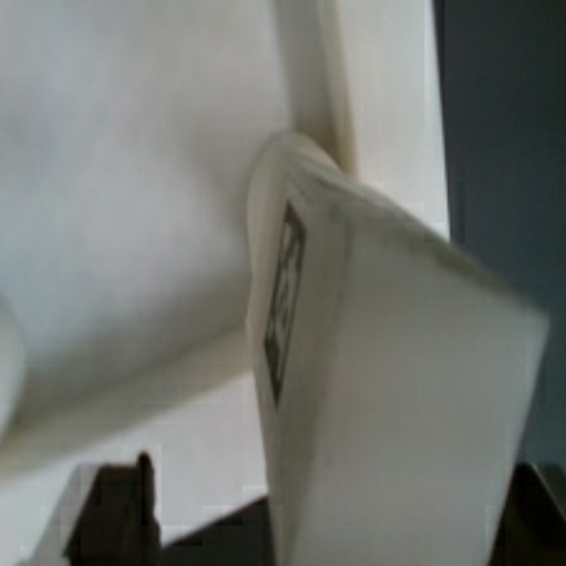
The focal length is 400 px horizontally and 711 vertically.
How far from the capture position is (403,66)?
0.383 feet

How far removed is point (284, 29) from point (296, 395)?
0.287ft

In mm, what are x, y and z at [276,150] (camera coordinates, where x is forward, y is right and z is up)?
(130, -3, 24)

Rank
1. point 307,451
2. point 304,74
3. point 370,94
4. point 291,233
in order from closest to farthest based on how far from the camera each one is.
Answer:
point 307,451
point 291,233
point 370,94
point 304,74

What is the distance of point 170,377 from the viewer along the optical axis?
0.457 ft

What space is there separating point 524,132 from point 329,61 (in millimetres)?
82

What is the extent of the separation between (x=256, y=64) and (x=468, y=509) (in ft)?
0.333

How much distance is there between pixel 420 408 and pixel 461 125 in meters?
0.111

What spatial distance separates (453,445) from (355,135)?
0.224 ft

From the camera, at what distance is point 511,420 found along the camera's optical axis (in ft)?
0.206

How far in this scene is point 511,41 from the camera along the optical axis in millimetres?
149

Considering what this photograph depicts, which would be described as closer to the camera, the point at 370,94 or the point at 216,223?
the point at 370,94

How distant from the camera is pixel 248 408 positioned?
5.08 inches

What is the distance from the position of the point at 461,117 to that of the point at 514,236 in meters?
0.038

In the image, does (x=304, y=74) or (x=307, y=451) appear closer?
(x=307, y=451)

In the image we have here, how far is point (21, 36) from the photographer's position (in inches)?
4.86

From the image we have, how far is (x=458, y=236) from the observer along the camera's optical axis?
16.0cm

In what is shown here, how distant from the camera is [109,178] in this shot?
13.4cm

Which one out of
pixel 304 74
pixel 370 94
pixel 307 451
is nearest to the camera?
pixel 307 451

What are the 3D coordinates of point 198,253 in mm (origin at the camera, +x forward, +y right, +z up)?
(143, -32, 5)

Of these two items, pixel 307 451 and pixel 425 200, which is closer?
pixel 307 451

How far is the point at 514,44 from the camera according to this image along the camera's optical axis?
0.150 metres

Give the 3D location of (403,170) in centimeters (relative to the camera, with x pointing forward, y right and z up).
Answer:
(12.2, 3.5, 1.9)
